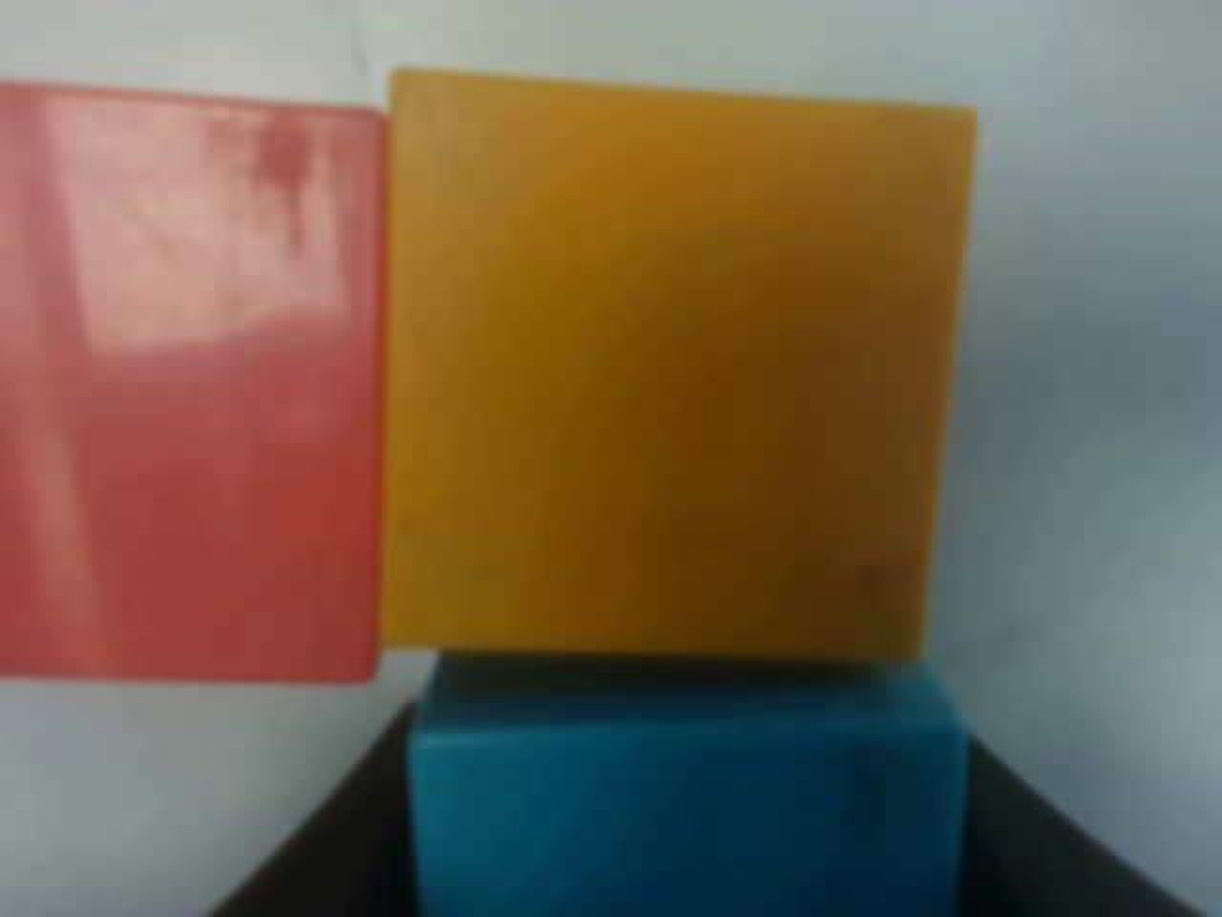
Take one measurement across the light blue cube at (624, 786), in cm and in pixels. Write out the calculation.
Actual size ≈ 4.4 cm
Edges: (409, 786), (965, 786)
Apparent size = 965 - 409 = 556 px
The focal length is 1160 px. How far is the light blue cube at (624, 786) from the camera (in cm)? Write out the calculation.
Depth = focal length × actual size / apparent size = 1160 × 4.4 / 556 = 9.2 cm
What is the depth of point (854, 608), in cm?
8.6
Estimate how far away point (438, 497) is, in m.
0.081
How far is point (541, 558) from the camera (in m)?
0.083
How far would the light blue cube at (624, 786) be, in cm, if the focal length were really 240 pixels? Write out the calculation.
Depth = focal length × actual size / apparent size = 240 × 4.4 / 556 = 1.9 cm
